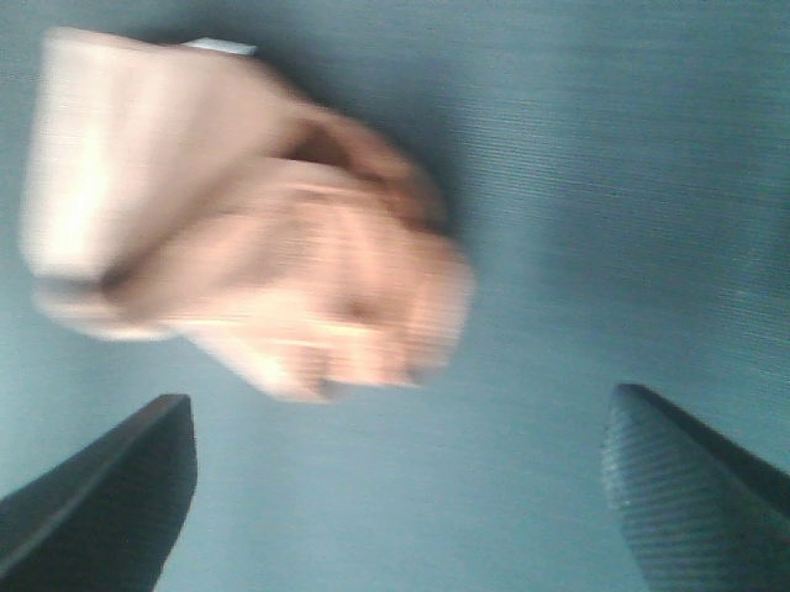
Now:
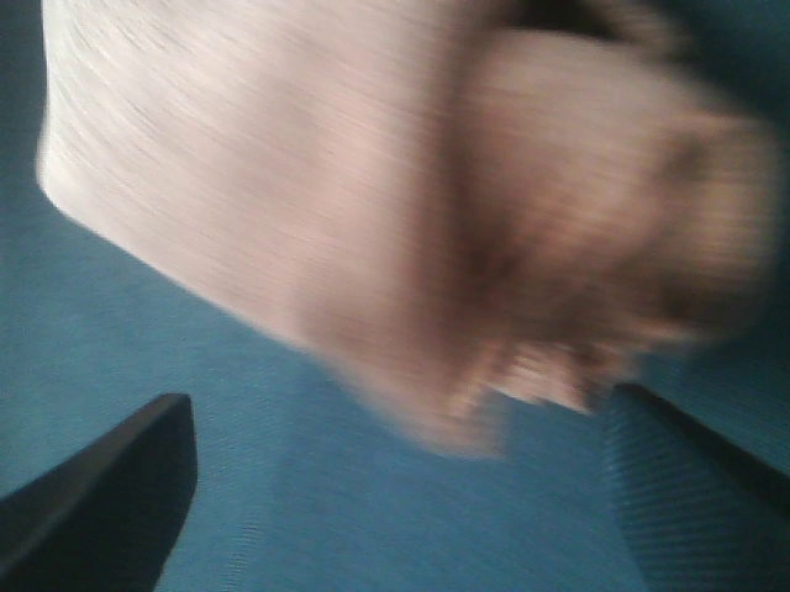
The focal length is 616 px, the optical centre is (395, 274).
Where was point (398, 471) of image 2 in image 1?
[330, 468]
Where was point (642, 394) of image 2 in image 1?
on the gripper
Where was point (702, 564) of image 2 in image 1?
on the gripper
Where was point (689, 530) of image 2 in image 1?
on the gripper
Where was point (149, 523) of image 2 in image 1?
on the gripper
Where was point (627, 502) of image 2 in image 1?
on the gripper
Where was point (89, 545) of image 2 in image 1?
on the gripper
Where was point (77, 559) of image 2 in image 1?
on the gripper
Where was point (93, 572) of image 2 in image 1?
on the gripper
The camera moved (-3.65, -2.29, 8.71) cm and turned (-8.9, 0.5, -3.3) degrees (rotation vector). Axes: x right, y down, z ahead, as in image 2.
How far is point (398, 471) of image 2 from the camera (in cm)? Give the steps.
Same point in image 1: (330, 468)
Lens distortion: small
Corrected for the turn = (330, 468) rotated by (8.9, -0.5, 3.3) degrees = (319, 363)
Shift in y = 363 − 471 = -108 px
Pixels from centre = 363 − 274 = 89 px
Depth = (focal length × move down − pixels from centre × move ahead) ÷ shift = (616 × (-2.29) − 89 × 8.71) ÷ (-108) = (-1410.64 − 775.19) ÷ (-108) = -2185.83 ÷ (-108) = 20.2 cm
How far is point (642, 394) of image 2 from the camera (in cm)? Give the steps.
Same point in image 1: it moves with the camera, so can't triangulate
Estimated depth ≈ 11.2 cm
